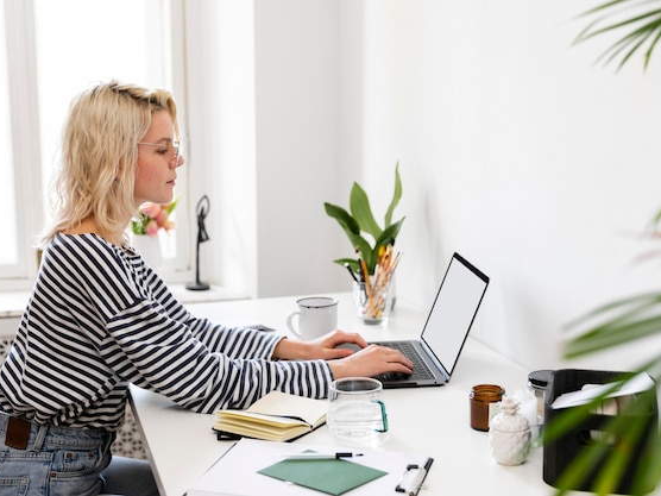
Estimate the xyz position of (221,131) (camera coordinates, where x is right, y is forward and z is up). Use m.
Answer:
(-0.36, 3.00, 0.39)

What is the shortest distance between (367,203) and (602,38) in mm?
892

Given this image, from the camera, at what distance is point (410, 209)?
230 cm

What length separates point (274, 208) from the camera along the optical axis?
278cm

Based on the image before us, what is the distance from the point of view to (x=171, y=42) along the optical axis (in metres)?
3.04

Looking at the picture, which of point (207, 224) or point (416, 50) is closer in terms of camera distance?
point (416, 50)

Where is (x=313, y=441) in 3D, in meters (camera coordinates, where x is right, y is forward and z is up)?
(-0.03, 1.36, -0.29)

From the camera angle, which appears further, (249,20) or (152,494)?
(249,20)

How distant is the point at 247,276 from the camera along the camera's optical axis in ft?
9.33

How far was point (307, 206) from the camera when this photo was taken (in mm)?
2820

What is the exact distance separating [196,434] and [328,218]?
1505 millimetres

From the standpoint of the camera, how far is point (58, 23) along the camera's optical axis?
295 cm

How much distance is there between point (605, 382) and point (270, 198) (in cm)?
162

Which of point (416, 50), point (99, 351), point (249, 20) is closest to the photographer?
point (99, 351)

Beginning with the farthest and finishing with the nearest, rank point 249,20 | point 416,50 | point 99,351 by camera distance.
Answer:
point 249,20 → point 416,50 → point 99,351

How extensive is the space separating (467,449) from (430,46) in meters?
1.11

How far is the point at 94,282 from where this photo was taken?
4.80 ft

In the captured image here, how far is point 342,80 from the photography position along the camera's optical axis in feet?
9.06

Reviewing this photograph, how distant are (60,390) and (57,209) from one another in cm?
33

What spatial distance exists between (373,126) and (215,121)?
0.73 meters

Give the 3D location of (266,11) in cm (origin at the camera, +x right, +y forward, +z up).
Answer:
(-19, 267, 71)

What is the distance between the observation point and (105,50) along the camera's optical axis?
9.92 ft

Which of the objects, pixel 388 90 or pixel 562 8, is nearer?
pixel 562 8
